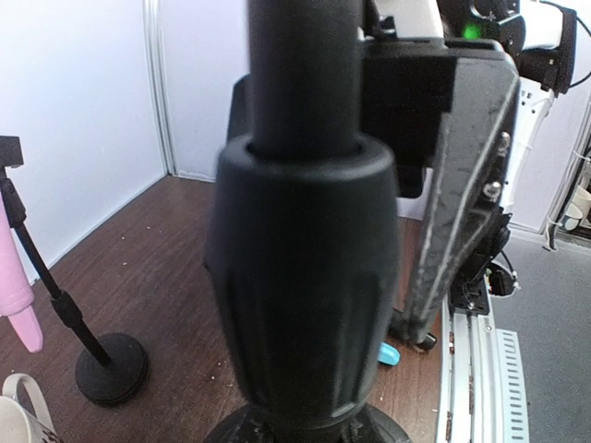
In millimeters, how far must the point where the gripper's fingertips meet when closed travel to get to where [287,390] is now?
44

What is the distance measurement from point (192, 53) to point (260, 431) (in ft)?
2.623

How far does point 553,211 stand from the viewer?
0.562 m

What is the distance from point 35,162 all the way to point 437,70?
664 mm

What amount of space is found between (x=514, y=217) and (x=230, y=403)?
2.289ft

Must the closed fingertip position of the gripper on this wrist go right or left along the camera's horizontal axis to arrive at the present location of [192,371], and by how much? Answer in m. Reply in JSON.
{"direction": "left", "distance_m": 0.141}

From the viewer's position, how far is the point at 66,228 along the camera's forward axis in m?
0.533

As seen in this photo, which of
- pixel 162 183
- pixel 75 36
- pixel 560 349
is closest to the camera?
pixel 560 349

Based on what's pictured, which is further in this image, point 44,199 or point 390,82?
point 44,199

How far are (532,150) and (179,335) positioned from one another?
0.745 m

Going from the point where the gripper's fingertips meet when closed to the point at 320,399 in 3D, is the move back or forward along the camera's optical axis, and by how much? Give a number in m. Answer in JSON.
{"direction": "back", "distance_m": 0.037}

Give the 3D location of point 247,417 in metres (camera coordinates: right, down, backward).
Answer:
(-0.015, 0.049, -0.071)

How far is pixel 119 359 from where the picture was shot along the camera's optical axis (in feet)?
1.080

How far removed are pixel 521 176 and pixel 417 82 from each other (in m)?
0.655

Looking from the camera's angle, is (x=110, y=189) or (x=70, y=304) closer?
(x=70, y=304)

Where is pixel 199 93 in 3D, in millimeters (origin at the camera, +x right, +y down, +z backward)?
(-261, -346, -705)

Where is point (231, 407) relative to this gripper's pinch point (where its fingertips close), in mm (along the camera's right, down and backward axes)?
(-84, 151, -220)

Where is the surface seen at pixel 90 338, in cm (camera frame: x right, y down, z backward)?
(-24.7, 12.5, -28.9)

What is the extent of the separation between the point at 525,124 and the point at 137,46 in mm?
827

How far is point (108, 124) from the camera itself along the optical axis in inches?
23.43

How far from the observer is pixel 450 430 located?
0.930ft

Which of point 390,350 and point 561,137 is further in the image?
point 561,137

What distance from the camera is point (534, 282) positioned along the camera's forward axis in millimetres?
470

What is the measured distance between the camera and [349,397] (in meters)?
0.058

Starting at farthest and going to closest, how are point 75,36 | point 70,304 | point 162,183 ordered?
1. point 162,183
2. point 75,36
3. point 70,304

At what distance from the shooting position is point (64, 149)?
496mm

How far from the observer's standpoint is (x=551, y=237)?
566 millimetres
